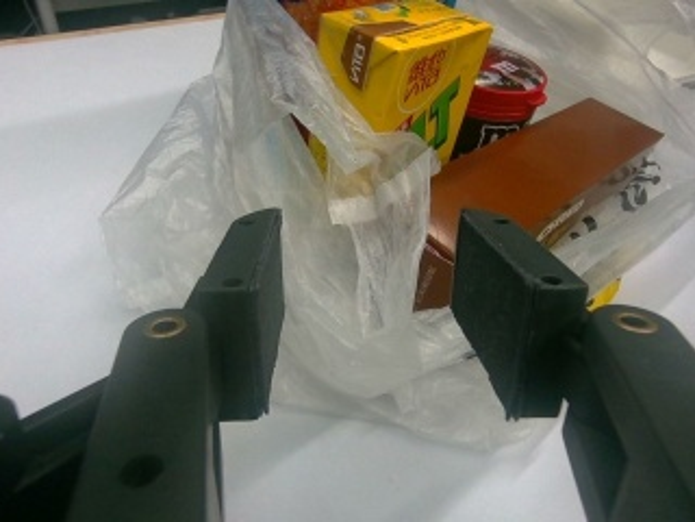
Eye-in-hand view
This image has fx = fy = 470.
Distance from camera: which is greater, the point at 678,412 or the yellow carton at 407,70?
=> The yellow carton at 407,70
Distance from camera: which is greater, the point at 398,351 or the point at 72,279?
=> The point at 72,279
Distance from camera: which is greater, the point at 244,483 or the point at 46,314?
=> The point at 46,314
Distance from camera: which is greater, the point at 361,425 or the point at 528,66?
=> The point at 528,66
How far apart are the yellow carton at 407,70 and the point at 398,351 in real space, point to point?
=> 104 mm
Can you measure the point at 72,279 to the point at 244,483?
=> 122 mm
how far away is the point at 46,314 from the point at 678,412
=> 215 mm
